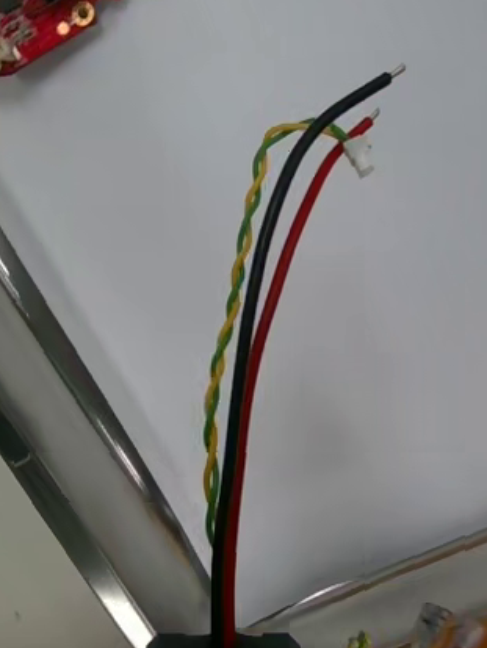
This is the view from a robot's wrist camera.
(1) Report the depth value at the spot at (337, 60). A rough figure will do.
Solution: 18 cm
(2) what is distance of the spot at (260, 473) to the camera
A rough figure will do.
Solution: 21 cm
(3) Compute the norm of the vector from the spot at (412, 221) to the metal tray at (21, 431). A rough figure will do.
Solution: 13 cm
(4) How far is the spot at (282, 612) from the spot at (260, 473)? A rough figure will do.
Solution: 5 cm
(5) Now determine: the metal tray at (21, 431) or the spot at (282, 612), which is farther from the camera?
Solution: the spot at (282, 612)
